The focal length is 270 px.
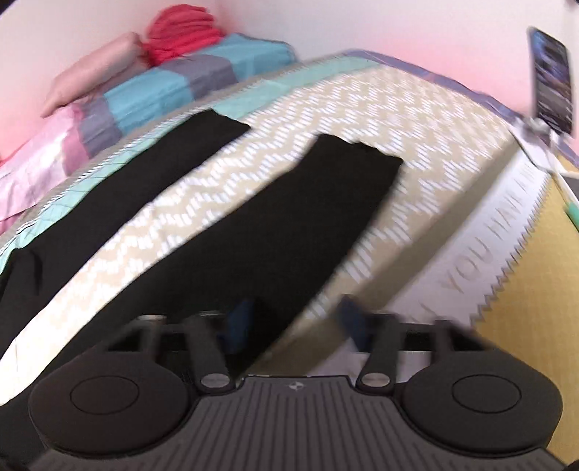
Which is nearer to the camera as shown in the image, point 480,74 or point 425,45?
point 480,74

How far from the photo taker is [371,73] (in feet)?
1.33

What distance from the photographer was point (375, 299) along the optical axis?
0.17 metres

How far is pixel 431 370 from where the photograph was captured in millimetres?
56

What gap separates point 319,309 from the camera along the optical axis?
168mm

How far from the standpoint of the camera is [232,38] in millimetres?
989

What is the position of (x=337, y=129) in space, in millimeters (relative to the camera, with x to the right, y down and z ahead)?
(55, -122, 295)

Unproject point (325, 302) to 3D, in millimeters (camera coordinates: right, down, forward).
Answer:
(23, 43, 171)

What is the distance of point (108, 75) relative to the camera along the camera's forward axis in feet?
2.50

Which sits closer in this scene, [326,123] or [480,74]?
[326,123]

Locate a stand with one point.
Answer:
(536,126)

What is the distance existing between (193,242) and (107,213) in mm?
153

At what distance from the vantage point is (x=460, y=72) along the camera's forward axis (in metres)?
0.45

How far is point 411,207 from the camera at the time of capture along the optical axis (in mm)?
215

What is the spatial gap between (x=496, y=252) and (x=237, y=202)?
233 millimetres

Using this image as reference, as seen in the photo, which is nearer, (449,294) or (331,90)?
(449,294)

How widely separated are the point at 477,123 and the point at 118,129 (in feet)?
2.92

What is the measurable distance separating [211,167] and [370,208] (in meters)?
0.18
